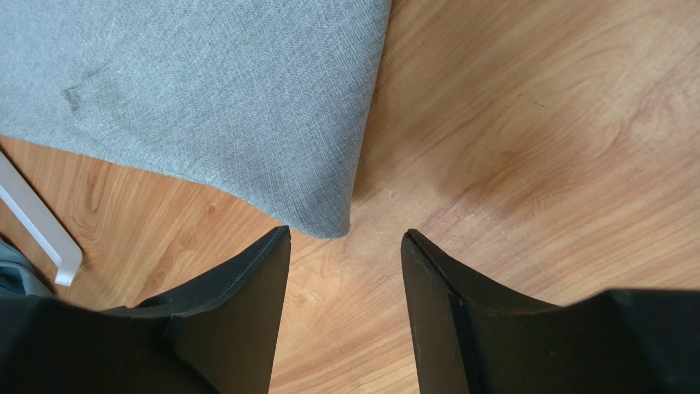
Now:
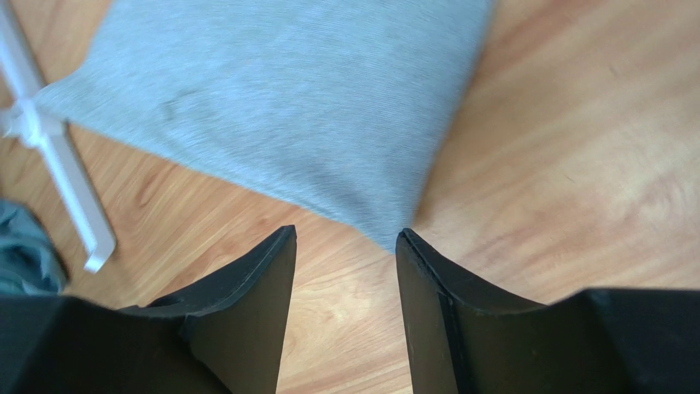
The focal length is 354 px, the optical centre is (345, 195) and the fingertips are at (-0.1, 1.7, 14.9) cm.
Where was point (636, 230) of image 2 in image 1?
[629, 156]
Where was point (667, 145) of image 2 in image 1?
[663, 37]
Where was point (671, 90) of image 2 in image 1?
out of view
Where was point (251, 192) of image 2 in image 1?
[188, 181]
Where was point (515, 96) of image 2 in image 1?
[453, 7]
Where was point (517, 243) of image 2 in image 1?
[486, 194]
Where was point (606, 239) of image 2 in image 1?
[592, 173]
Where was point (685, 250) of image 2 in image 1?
[694, 173]
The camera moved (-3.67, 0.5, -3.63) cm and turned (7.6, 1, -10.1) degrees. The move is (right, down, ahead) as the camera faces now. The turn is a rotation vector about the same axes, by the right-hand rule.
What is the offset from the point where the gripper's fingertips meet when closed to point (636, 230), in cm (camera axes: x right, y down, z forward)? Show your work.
In image 1: (629, 156)
Lens distortion: small
Without the rotation = (629, 156) rotated by (-7.6, -1, 10.1) degrees = (618, 252)
Disparity in y = 252 - 230 = 22 px
Pixels from centre = 252 - 195 = 57 px
Depth = (focal length * move down - pixels from centre * move ahead) / disparity = (354 * 0.5 - 57 * (-3.63)) / 22 = (177 - (-206.91)) / 22 = 383.91 / 22 = 17.5 cm
Right of the camera: about 14.6 cm
Down from the camera: about 1.7 cm
From the fingertips = (right, down, depth) - fingertips = (14.6, 1.7, 17.5) - (-0.1, 1.7, 14.9) = (14.7, 0.0, 2.6) cm
Is that point where the fingertips would close? no
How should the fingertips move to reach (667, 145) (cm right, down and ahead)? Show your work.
In image 1: (663, 37)
Lens distortion: small
Without the rotation = (663, 37) rotated by (-7.6, -1, 10.1) degrees = (658, 146)
Disparity in x = 658 - 667 = -9 px, too small to triangulate
Estimated depth: about 15.7 cm
Right of the camera: about 14.5 cm
Down from the camera: about -2.3 cm
From the fingertips = (right, down, depth) - fingertips = (14.5, -2.3, 15.7) - (-0.1, 1.7, 14.9) = (14.6, -4.0, 0.8) cm
Is that point where the fingertips would close? no
